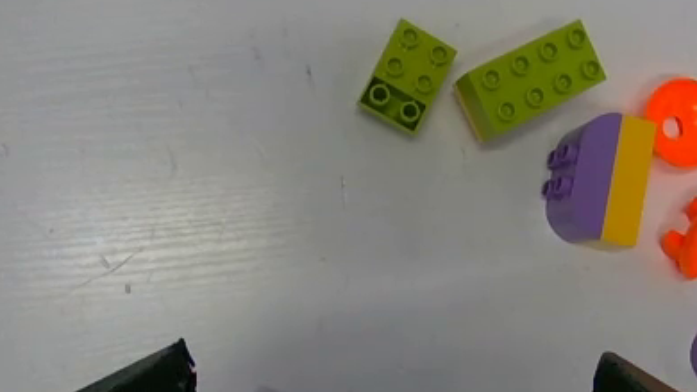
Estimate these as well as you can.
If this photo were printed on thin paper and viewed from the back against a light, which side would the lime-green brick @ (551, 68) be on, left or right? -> Left
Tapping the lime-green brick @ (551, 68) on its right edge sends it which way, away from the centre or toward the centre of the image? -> Toward the centre
